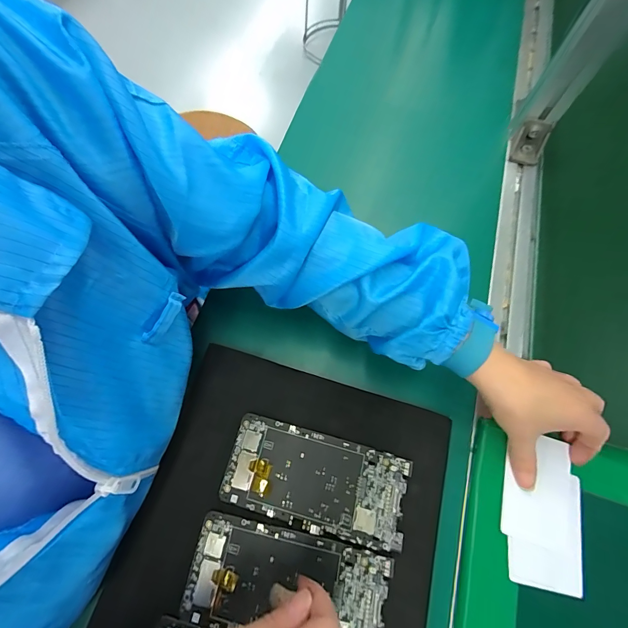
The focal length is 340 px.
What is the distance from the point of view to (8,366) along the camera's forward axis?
5.89 inches

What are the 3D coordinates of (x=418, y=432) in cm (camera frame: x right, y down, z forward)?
(9.6, 10.7, 32.9)

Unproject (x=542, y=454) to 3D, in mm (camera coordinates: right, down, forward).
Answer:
(202, 122, 319)

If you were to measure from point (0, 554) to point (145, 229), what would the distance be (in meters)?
0.182

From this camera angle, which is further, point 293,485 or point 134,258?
point 293,485

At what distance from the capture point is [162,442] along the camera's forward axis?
0.271 m

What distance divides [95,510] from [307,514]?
16.2cm

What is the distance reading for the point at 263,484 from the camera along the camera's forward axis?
12.19 inches

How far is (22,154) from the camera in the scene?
152mm

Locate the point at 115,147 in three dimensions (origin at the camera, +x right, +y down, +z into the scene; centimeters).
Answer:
(-11.2, -9.4, 18.1)

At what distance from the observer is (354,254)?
265mm

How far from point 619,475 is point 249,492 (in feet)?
1.066

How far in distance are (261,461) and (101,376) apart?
0.163 metres

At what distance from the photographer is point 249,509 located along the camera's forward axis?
0.998 feet

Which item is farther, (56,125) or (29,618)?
(29,618)

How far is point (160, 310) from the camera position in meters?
0.240

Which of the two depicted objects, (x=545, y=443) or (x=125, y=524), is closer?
(x=125, y=524)

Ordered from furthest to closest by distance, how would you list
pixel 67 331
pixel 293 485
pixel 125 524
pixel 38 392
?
pixel 293 485
pixel 125 524
pixel 67 331
pixel 38 392

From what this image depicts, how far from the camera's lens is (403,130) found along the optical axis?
50.55 inches

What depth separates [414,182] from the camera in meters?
1.407

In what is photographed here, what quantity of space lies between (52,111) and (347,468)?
32.7 cm

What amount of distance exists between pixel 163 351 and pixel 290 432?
0.139 meters

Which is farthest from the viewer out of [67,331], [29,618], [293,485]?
[293,485]
